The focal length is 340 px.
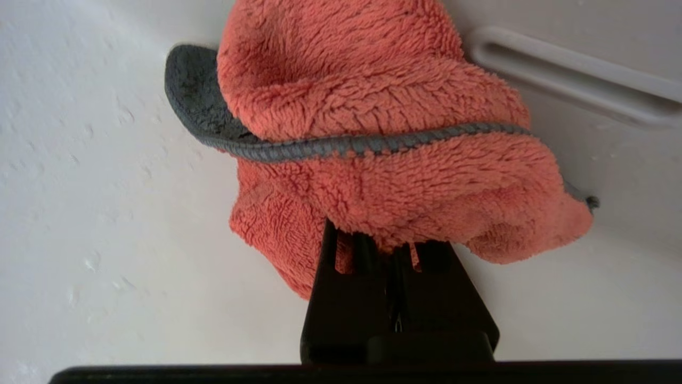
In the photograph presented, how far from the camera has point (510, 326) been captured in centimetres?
20.4

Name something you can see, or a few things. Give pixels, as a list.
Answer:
- orange towel [373, 134]

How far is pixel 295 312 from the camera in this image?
23.9 cm

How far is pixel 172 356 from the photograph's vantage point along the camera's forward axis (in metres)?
0.237

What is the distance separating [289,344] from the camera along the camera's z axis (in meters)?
0.235

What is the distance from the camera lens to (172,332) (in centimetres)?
24.0

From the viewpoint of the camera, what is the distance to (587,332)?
197 millimetres

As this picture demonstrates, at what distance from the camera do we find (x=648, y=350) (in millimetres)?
194
